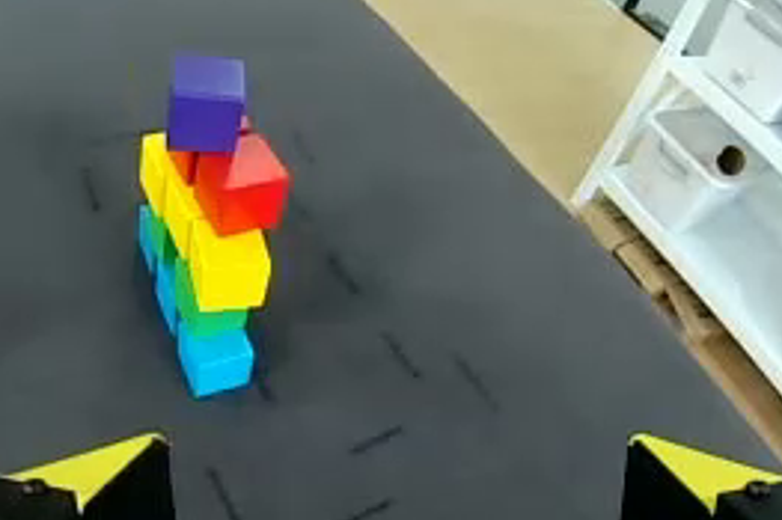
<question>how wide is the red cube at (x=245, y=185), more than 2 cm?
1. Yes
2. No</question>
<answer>1</answer>
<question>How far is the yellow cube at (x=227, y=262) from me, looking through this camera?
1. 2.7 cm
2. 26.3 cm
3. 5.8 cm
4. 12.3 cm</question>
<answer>2</answer>
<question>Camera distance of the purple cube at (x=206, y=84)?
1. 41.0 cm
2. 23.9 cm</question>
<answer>2</answer>
